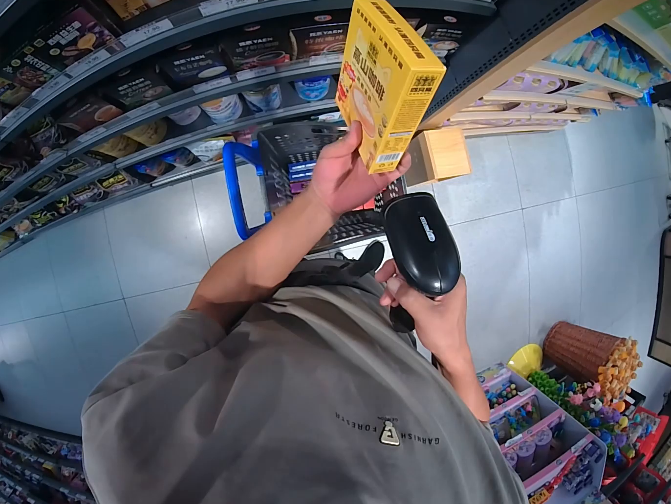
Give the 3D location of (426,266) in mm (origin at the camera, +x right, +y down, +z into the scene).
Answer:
(84, 13, 266)

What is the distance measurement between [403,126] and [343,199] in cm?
13.8

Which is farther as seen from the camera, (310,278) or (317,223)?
(310,278)

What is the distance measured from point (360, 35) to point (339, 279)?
0.999 ft

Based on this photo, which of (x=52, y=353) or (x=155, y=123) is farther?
(x=52, y=353)

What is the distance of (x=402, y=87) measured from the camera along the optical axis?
21.7 centimetres

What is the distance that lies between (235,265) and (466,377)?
0.333m

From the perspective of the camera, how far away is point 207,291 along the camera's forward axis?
380 mm

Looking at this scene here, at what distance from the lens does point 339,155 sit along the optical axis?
34.8 cm

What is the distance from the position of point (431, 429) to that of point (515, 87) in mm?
924

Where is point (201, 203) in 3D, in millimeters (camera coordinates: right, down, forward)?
(-648, -238, 1338)

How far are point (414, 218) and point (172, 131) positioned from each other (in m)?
0.987

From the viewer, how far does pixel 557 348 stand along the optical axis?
1459 millimetres

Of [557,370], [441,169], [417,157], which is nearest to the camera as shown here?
[441,169]

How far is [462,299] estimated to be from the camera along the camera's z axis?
0.291 metres

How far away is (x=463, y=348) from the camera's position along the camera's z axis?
0.297m

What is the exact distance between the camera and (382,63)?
22.9cm

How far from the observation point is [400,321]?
0.359m

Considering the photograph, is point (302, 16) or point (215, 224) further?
point (215, 224)

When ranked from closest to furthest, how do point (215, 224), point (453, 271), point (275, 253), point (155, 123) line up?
point (453, 271) < point (275, 253) < point (155, 123) < point (215, 224)

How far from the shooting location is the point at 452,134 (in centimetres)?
109.2

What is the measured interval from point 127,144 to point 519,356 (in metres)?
2.367

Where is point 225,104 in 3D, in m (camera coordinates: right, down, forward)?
(-0.331, -0.456, 0.796)
